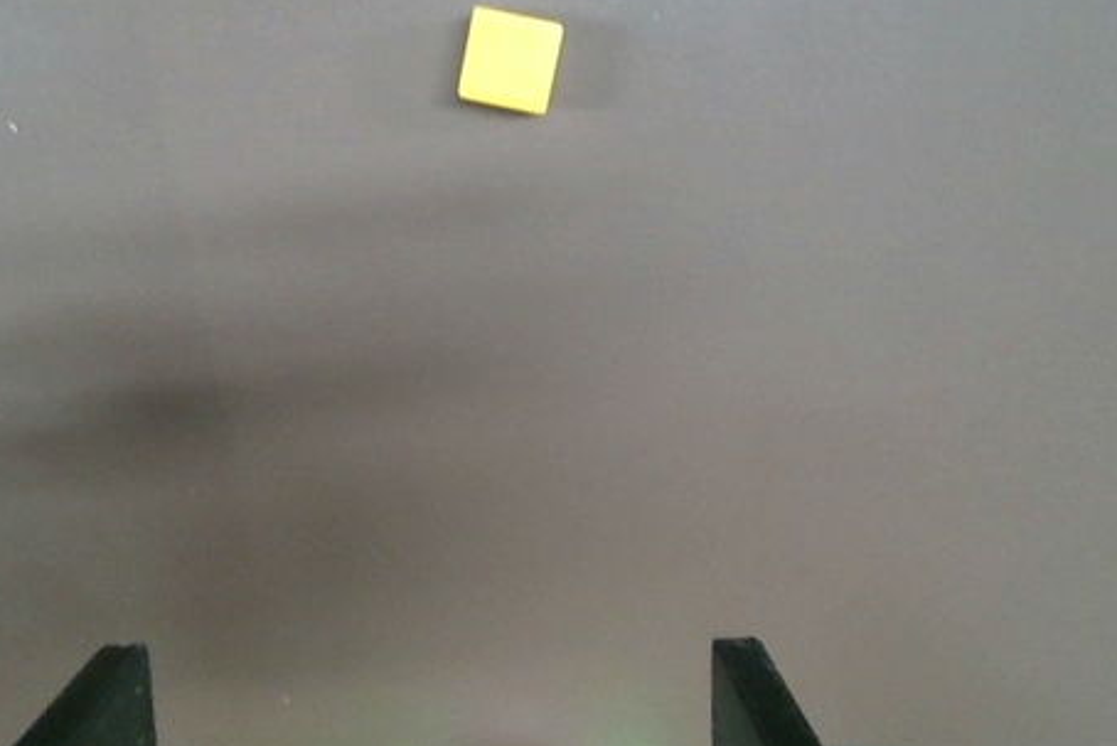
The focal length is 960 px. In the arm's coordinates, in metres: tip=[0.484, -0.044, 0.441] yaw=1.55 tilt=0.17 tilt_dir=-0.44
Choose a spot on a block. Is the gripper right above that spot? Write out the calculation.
Block: at (515, 48)
Spot straight below the gripper: (520, 211)
Gap right in the image ≈ -0.001 m
Gap up in the image ≈ 0.099 m
Image right, in the arm's axes = (cos(yaw), sin(yaw)) = (cos(1.55), sin(1.55)) = (0.021, 1.000)
Image up, in the arm's axes = (-sin(yaw), cos(yaw)) = (-1.000, 0.021)
Move = gap right · image right + gap up · image up = -0.001 · (0.021, 1.000) + 0.099 · (-1.000, 0.021) = (-0.099, 0.001) m
New position = tip + move = (0.484, -0.044) + (-0.099, 0.001) = (0.385, -0.043) m
Length of the move = √((-0.099)² + 0.001²) = 0.099 m
Lined up (within 0.02 m)? 0.099 ≥ 0.02, so no
